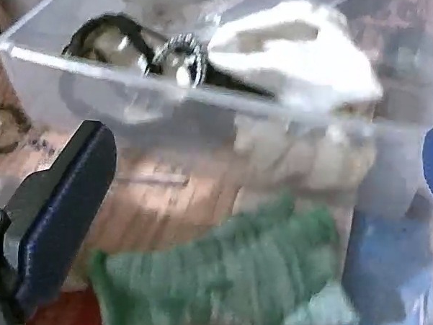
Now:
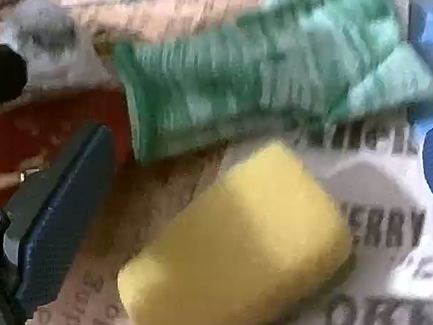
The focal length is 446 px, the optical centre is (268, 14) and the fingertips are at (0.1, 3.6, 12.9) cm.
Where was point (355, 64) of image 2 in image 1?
[291, 296]
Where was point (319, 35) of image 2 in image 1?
[264, 266]
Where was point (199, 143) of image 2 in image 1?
out of view
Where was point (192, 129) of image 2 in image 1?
out of view
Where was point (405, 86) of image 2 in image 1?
[331, 318]
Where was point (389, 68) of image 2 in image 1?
[318, 304]
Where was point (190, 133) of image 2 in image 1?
out of view
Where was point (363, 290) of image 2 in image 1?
out of view
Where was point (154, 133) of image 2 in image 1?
out of view
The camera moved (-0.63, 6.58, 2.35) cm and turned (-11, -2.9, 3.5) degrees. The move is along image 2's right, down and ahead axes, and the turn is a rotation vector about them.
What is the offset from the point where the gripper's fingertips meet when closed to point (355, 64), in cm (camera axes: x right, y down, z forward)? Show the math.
Same point in image 1: (291, 296)
Lens distortion: too large to triangulate
Depth ≈ 15.1 cm
Right of the camera = (x - centre x) * depth / focal length = (355 - 268) * 15.1 / 446 = 2.9 cm
Down from the camera = (y - centre y) * depth / focal length = (64 - 14) * 15.1 / 446 = 1.7 cm
From the fingertips = (right, down, depth) - fingertips = (2.9, 1.7, 15.1) - (0.1, 3.6, 12.9) = (2.8, -1.9, 2.2) cm
Would the fingertips close on that exact spot? no
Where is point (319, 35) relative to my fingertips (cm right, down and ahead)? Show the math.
Same point in image 1: (264, 266)
Lens distortion: too large to triangulate
Depth ≈ 16.6 cm
Right of the camera = (x - centre x) * depth / focal length = (319 - 268) * 16.6 / 446 = 1.9 cm
Down from the camera = (y - centre y) * depth / focal length = (35 - 14) * 16.6 / 446 = 0.8 cm
From the fingertips = (right, down, depth) - fingertips = (1.9, 0.8, 16.6) - (0.1, 3.6, 12.9) = (1.8, -2.8, 3.7) cm
Would the fingertips close on that exact spot? no
